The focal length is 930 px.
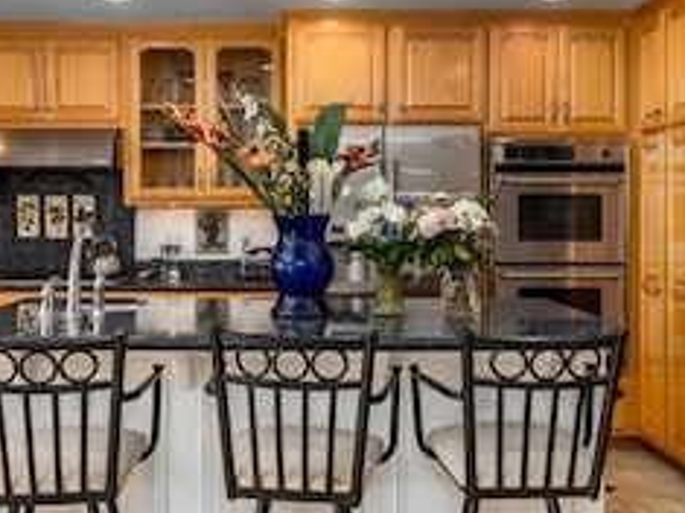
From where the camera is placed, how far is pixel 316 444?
2.55 meters

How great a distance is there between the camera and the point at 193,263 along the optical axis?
558 cm

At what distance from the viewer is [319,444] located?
2.55 m

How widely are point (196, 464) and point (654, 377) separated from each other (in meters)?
2.90

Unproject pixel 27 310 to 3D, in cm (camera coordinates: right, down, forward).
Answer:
(-111, 19, 317)

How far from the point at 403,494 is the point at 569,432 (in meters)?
0.56

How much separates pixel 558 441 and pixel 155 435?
3.96 ft

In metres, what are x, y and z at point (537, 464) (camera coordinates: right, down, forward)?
(0.55, 0.60, 2.74)

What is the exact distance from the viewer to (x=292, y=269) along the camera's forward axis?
3329 millimetres

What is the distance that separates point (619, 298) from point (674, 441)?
789 millimetres

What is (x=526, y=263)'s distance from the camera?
5.03 metres

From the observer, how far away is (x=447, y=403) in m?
2.99

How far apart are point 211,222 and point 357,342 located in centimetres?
323

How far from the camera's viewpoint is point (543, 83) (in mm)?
5101

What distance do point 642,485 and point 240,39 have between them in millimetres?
3142

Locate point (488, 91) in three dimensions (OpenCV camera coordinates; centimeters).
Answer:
(75, -87, 507)

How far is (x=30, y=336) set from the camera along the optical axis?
2.46 meters

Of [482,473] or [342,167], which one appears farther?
[342,167]

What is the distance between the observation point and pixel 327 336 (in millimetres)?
2535
